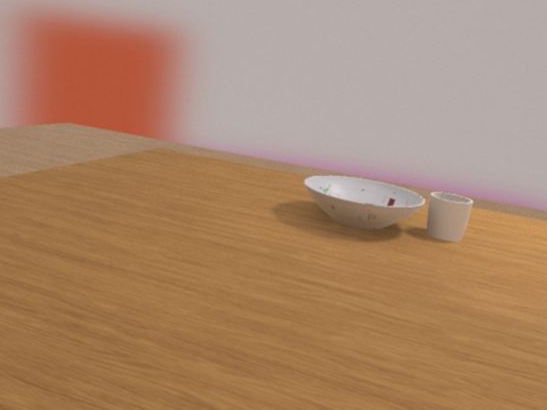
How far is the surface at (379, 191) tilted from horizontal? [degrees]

~51°.

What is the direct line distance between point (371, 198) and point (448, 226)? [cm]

~17 cm.

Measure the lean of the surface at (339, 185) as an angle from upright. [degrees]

~39°.

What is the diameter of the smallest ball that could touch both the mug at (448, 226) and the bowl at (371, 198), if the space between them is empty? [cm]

~1 cm.

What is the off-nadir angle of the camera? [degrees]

~75°.

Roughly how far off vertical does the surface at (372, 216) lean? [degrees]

~44°.

